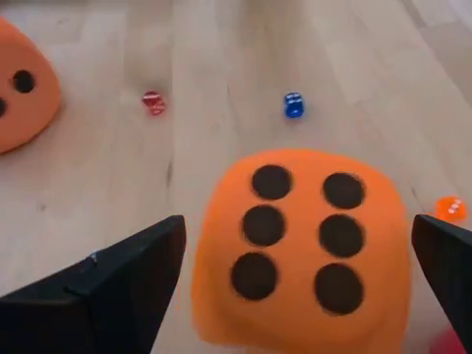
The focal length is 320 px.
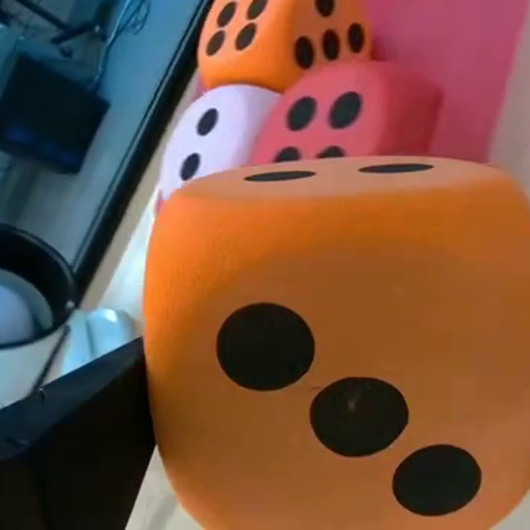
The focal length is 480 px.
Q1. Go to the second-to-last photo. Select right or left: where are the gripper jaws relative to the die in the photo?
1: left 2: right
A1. 2

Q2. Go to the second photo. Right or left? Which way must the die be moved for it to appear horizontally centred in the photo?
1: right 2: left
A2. 2

